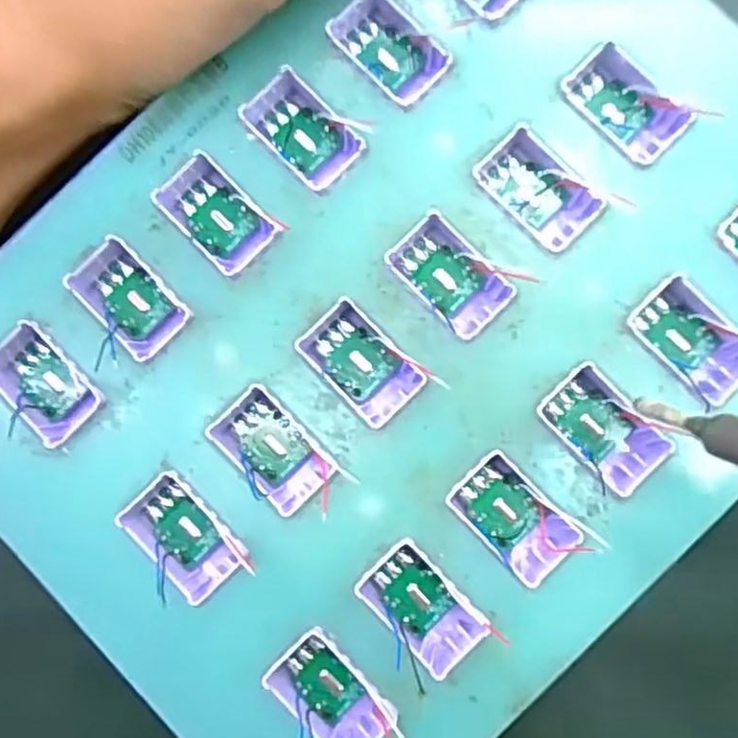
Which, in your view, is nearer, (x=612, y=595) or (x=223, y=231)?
(x=612, y=595)

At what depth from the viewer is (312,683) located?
172 millimetres

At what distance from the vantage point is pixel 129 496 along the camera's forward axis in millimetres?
172

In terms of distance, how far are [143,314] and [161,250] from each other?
0.019 meters

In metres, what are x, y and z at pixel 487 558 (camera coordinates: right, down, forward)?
(0.030, 0.047, 0.164)

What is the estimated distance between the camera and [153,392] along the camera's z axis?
0.175 meters

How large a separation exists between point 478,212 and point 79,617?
147 mm

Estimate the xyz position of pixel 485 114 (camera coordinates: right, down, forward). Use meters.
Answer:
(0.031, -0.067, 0.176)

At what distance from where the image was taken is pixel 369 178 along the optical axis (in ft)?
0.578

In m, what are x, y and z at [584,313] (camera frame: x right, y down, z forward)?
(0.055, -0.014, 0.168)

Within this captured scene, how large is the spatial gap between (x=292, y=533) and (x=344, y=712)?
49 millimetres

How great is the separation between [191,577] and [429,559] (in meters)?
0.064

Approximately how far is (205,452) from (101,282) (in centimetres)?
5.8

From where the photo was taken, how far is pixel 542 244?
0.560 ft

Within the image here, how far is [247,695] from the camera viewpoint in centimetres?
16.7

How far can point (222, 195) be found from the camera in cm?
18.6

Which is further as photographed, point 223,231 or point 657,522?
point 223,231

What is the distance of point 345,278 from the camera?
0.570 ft

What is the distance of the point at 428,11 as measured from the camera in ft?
0.589
